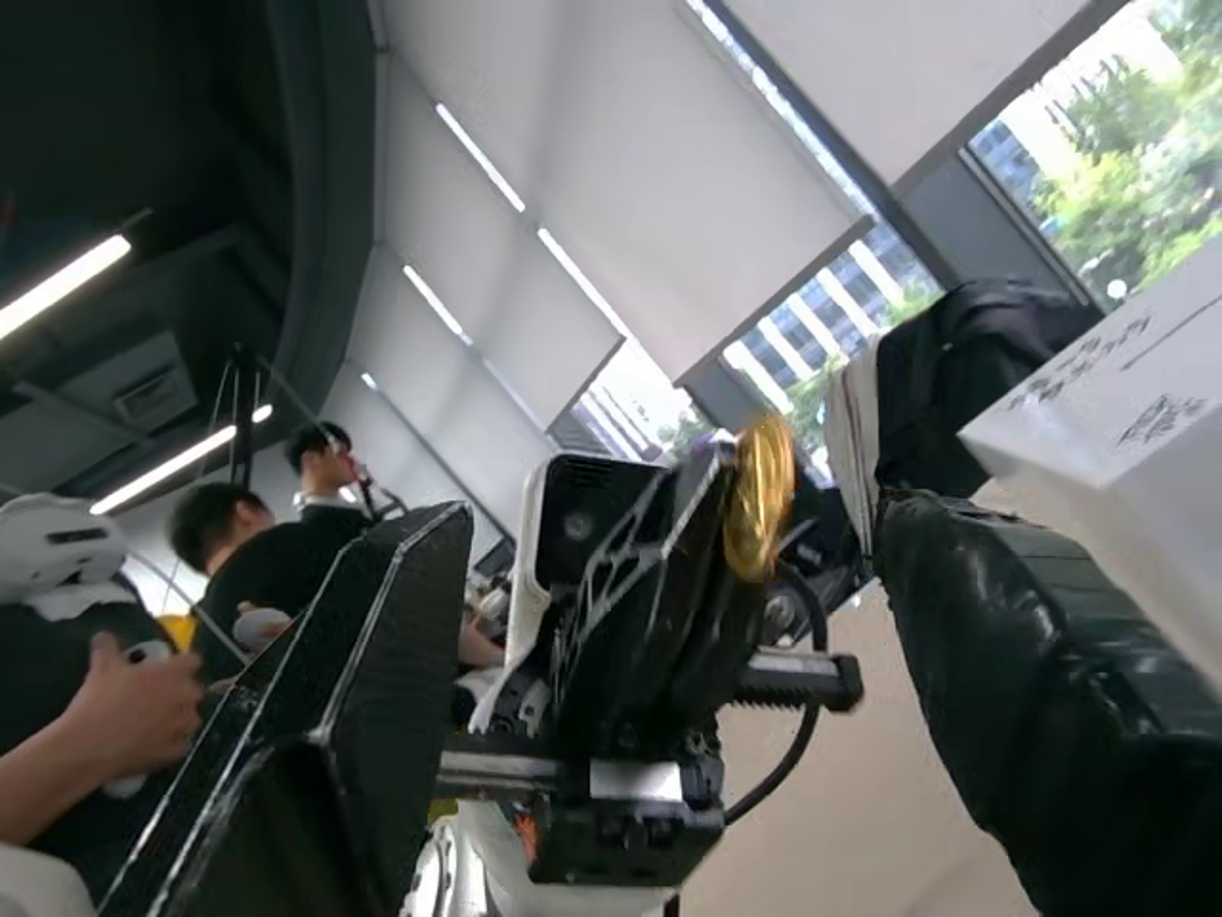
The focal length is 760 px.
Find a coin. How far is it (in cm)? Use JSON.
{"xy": [766, 495], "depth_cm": 9.1}
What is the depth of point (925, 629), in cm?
8.5
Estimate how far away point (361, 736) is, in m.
0.063
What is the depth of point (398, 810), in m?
0.068
